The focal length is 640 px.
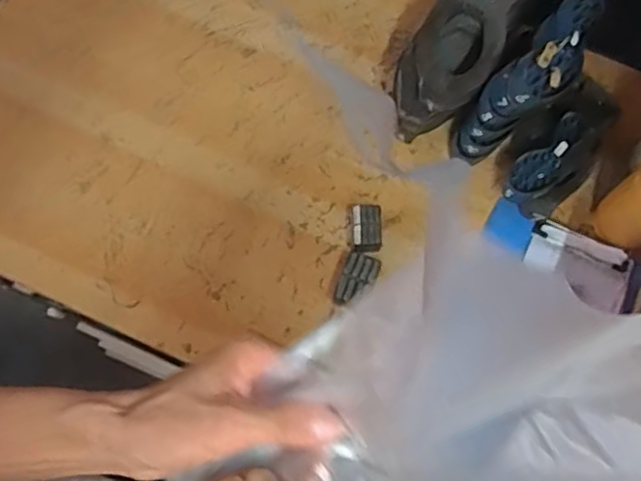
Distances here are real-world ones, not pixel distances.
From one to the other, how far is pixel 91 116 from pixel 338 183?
0.333 meters

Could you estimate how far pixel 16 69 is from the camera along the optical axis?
0.861 meters

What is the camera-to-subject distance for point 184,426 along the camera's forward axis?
0.340m

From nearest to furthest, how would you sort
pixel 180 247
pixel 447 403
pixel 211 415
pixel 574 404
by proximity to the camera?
pixel 574 404 < pixel 447 403 < pixel 211 415 < pixel 180 247

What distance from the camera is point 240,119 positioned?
829mm

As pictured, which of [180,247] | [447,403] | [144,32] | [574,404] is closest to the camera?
[574,404]

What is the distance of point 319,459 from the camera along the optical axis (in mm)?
349

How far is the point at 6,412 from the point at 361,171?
0.530 m

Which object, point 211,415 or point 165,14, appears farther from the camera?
point 165,14

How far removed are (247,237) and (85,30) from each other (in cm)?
37.5

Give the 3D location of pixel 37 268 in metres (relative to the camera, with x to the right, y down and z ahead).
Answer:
(-0.333, 0.033, 0.766)

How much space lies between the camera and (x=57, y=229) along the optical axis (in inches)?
30.93

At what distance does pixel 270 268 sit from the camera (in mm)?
773

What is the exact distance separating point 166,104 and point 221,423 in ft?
1.922

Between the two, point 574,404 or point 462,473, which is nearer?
point 574,404

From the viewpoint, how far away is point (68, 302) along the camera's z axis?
0.760m

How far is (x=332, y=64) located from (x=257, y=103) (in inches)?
4.50

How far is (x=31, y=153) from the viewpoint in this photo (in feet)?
2.693

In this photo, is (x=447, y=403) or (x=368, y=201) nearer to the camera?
(x=447, y=403)

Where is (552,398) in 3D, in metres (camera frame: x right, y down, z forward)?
(0.096, 0.066, 0.263)

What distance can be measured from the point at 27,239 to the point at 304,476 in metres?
0.557

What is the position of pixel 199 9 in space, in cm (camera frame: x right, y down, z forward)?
(-16.6, -32.0, 88.2)

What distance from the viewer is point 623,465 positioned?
0.257 metres
